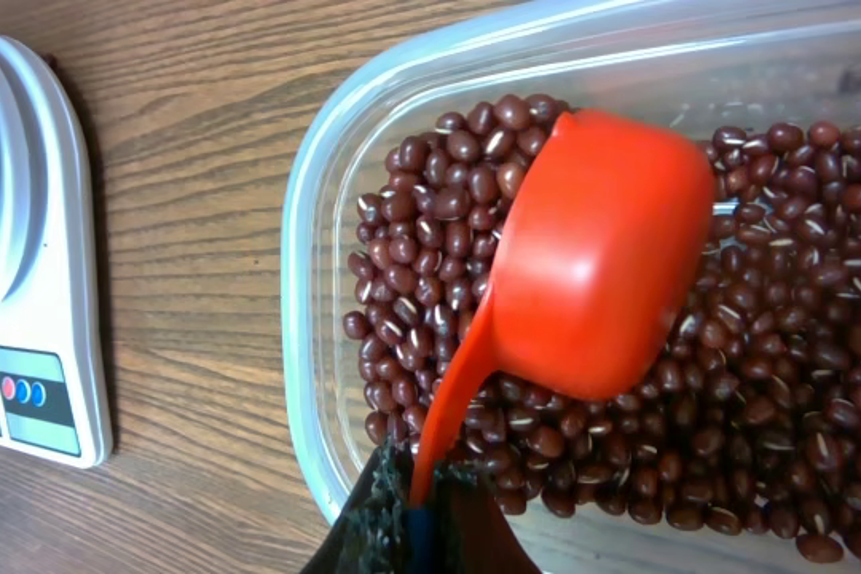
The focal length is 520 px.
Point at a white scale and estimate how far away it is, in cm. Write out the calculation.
Position in the image: (16, 365)
Opposite edges: (20, 45), (20, 450)
Size in pixels = 450 − 45 = 405 px
Real size ≈ 21.0 cm
Distance from the camera = focal length × real size / size in pixels = 520 × 21.0 / 405 = 27.0 cm
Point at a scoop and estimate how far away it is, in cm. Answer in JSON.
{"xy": [601, 278], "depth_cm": 9.4}
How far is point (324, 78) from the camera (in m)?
0.196
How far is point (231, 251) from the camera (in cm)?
22.2
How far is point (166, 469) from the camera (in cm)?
25.1
